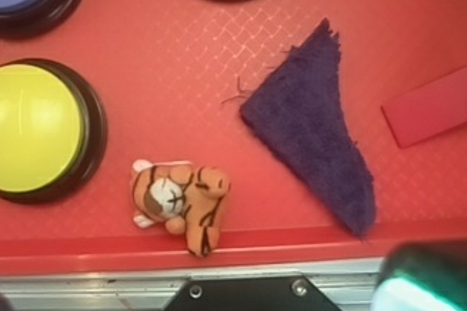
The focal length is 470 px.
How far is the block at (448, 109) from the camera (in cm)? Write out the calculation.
Actual span: about 3.2 cm
Endpoints: (435, 79), (456, 128)
Apparent span = sqrt((456 - 435)^2 + (128 - 79)^2) = 53 px
Distance = focal length * actual span / apparent span = 470 * 3.2 / 53 = 28.4 cm
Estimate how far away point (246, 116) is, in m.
0.279
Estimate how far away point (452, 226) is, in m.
0.285
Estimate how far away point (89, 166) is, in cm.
27.3
